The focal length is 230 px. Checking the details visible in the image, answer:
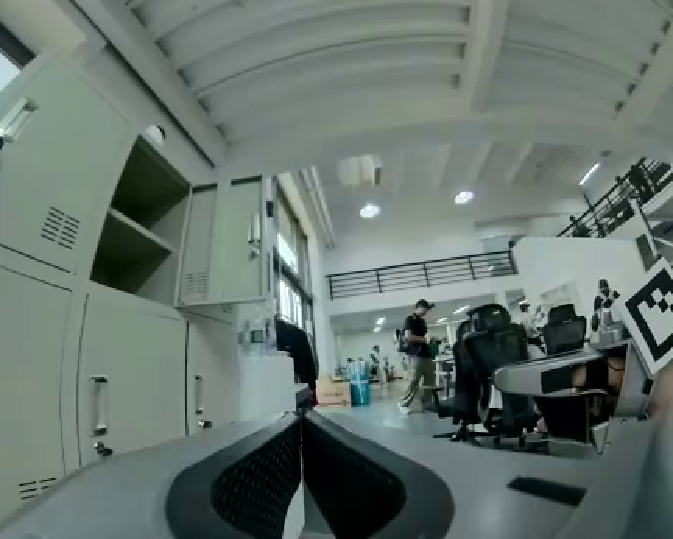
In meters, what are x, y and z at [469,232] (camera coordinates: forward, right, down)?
(6.638, 3.870, -1.098)

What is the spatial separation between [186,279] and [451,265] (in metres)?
6.87

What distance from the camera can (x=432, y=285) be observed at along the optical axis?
6333mm

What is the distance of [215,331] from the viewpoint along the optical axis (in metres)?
0.68

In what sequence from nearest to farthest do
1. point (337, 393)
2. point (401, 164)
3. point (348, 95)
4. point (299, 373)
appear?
point (348, 95) < point (299, 373) < point (337, 393) < point (401, 164)

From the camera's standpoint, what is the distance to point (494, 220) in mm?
6607

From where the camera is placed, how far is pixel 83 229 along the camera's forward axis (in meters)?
0.29

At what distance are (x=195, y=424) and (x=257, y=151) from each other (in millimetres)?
1763

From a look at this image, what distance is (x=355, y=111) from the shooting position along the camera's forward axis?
1.58m

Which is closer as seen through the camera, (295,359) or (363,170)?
(295,359)

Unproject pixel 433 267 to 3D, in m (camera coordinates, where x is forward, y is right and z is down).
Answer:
(6.467, 2.683, -0.091)

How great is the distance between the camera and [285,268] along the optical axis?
13.246 feet

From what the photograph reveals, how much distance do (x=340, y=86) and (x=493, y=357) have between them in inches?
81.24

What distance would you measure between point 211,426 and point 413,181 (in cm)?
611.3

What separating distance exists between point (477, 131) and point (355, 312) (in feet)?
16.95

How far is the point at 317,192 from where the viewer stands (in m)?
5.40

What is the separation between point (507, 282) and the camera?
6.07m

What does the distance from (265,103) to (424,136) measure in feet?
3.70

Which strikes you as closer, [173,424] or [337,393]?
[173,424]

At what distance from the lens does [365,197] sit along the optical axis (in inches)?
232.64

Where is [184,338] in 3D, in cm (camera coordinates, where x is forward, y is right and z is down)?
(52.5, -40.1, 18.2)

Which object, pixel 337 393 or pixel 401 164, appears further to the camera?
pixel 401 164

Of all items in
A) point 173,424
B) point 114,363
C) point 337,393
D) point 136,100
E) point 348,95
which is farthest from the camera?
point 337,393
